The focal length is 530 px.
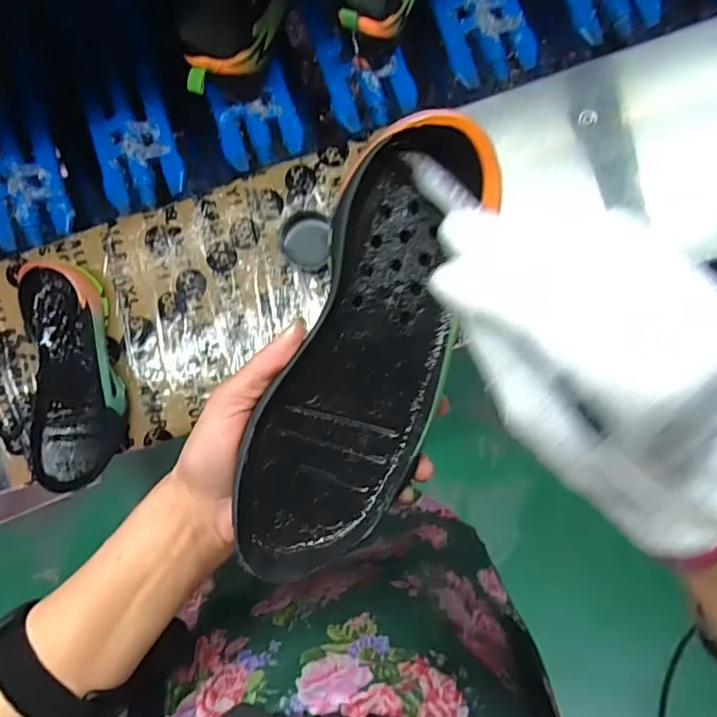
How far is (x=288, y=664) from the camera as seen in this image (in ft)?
1.077

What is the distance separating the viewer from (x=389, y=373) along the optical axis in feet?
0.936

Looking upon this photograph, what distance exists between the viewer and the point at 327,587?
0.397 m

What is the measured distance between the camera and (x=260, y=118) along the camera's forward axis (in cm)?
60.0

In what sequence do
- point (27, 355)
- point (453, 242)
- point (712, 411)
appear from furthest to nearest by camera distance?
point (27, 355)
point (453, 242)
point (712, 411)

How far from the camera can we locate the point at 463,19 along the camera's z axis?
59.0cm

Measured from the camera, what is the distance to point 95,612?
0.274 meters

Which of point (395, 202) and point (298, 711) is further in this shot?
point (298, 711)

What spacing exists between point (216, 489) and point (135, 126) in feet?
1.652

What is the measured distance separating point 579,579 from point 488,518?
22.4 cm

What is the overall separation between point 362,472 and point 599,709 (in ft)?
3.595

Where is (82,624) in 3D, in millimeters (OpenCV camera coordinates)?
(-142, 137, 273)

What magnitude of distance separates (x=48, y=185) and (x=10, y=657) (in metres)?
0.530

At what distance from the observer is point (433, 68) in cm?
77.6

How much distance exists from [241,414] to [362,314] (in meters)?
0.082

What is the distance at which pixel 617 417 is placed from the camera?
0.175 m

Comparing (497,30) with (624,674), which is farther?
(624,674)

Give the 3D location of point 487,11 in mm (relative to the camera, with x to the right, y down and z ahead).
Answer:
(142, -382, 584)

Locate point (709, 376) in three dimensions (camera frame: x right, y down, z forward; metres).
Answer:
(0.110, 0.006, 0.166)

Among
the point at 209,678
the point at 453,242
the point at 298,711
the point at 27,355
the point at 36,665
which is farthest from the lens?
the point at 27,355

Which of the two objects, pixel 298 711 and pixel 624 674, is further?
pixel 624 674

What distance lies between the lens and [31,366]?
1.898 ft

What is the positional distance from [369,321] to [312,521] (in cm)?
11.1
